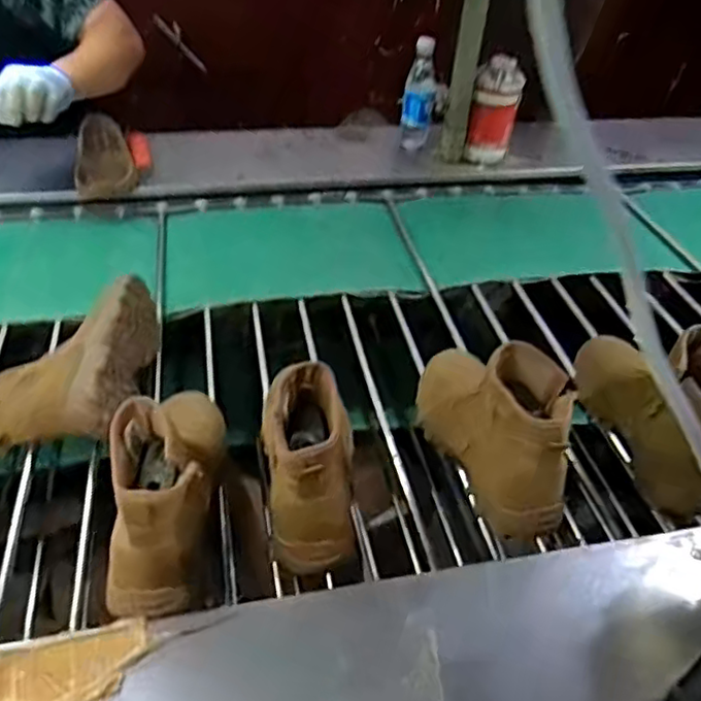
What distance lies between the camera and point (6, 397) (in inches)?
31.33

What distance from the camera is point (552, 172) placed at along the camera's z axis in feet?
4.477

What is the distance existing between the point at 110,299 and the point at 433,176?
2.385 feet

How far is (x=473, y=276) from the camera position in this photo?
1098mm

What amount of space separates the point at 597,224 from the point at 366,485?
0.657 m

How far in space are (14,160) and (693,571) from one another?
1.238 m

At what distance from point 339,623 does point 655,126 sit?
4.463 feet

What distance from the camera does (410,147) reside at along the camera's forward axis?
1.374 meters

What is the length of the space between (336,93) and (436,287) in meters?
1.799

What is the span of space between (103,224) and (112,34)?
1.187ft

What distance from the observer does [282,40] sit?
8.026ft

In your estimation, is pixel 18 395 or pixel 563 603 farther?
pixel 18 395

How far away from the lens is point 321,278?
1.041 meters

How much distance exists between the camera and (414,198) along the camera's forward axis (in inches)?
50.71

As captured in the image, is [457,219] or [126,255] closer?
[126,255]

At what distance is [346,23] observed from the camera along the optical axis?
246.9cm

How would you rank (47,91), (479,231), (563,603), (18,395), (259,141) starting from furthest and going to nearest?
(259,141), (479,231), (47,91), (18,395), (563,603)

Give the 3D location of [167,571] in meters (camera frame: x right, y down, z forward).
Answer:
(-0.158, 0.191, 0.584)

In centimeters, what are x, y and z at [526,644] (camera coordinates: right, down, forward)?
(16.0, 26.7, 61.2)

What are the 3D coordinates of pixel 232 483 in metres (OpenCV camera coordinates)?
(-0.224, 0.253, 1.278)

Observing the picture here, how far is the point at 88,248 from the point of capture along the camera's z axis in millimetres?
1096

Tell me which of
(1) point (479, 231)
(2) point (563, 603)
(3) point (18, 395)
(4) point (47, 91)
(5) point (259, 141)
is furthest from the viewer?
(5) point (259, 141)

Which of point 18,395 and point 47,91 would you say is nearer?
point 18,395
